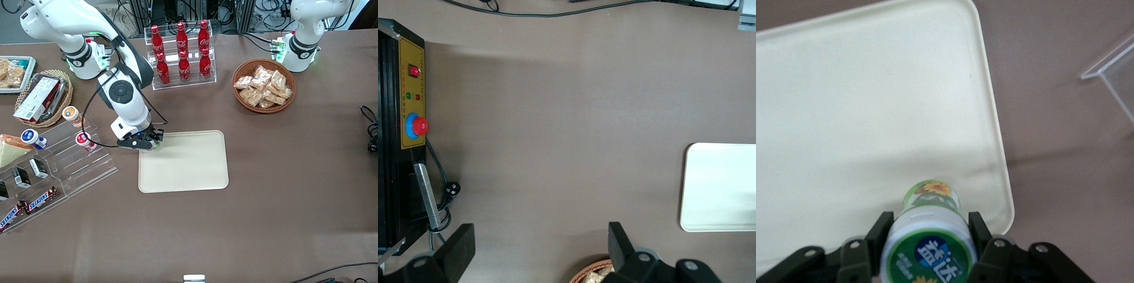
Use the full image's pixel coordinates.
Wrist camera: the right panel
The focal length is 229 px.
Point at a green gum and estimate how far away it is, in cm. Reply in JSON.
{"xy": [929, 236], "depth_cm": 11.7}
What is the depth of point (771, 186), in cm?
25.8
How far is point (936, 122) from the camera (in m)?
0.246
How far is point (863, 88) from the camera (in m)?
0.244
